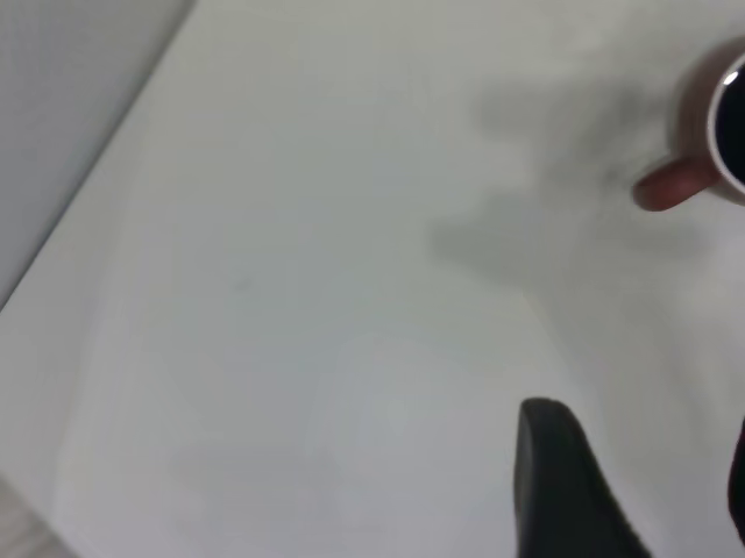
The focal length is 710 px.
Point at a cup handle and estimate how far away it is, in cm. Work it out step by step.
Pixel: (683, 177)
Edges: (665, 165), (685, 200)
Span in pixels = sqrt((685 - 665)^2 + (200 - 165)^2) = 40 px
Physical span: about 2.2 cm
Depth = focal length * physical span / span in pixels = 710 * 2.2 / 40 = 39.1 cm
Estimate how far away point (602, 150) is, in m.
0.453
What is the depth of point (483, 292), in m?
0.496
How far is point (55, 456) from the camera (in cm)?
63.8
